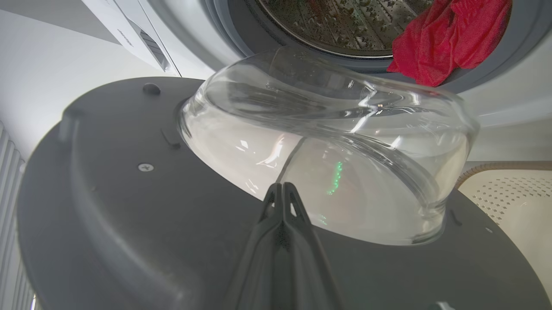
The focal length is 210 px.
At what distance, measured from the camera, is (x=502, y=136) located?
0.32m

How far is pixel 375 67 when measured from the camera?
348mm

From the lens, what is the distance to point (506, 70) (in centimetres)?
21.3

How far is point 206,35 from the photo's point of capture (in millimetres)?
239

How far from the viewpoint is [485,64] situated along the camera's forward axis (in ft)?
0.78

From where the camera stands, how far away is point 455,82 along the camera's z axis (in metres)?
0.27
